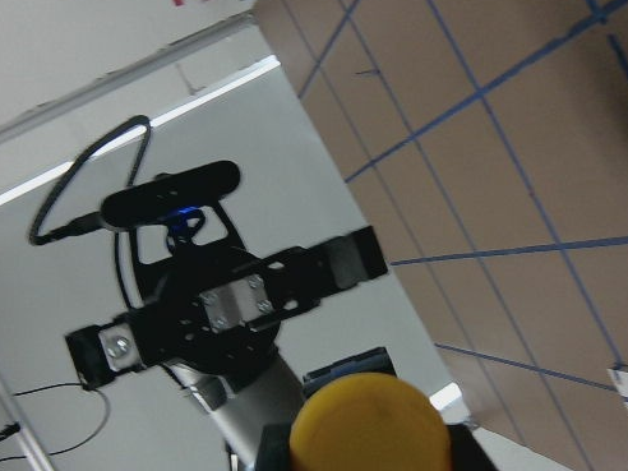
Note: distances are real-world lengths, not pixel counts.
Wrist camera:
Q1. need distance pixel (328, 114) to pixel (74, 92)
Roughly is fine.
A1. 0.59 meters

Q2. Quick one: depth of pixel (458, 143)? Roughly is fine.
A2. 0.91 meters

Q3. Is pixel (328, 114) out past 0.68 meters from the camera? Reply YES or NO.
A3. YES

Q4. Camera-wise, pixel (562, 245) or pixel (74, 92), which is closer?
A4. Pixel (562, 245)

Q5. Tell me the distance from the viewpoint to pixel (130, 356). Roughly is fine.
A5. 0.26 meters

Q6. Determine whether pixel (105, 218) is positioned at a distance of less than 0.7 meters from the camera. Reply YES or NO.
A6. YES

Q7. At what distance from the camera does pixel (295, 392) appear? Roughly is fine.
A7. 0.45 meters

